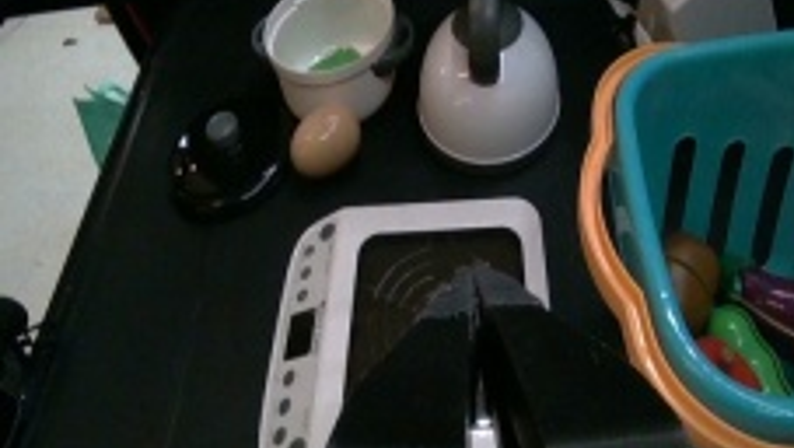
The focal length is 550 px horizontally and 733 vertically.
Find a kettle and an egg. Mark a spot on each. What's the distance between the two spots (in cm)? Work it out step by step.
Kettle: at (491, 99), depth ≈ 42.1 cm
Egg: at (323, 141), depth ≈ 43.9 cm
Difference across the image ≈ 13.4 cm
Depth difference = 43.9 - 42.1 = 1.8 cm
Total distance = √(difference across the image² + depth difference²) = √(13.4² + 1.8²) = 13.5 cm
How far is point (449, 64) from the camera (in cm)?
42.8
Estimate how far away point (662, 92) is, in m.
0.31
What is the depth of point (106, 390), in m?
0.37
